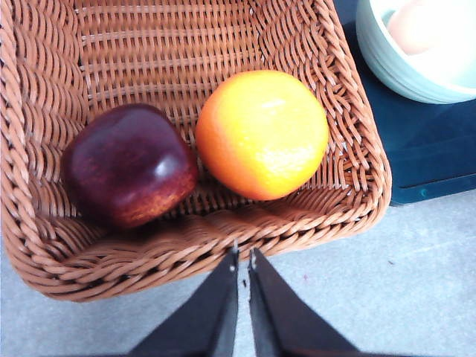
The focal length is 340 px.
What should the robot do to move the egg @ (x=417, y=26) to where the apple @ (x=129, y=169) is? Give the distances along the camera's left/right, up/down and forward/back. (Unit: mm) left: 207 mm, down: 132 mm, back: 147 mm
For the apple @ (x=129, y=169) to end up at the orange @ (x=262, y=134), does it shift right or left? right
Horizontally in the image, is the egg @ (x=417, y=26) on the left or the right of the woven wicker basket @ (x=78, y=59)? right
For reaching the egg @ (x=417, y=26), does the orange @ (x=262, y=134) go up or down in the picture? up
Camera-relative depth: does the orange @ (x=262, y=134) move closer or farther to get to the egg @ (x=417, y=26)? farther
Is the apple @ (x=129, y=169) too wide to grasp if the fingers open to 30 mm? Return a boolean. true
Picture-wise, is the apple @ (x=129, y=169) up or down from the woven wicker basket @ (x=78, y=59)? down
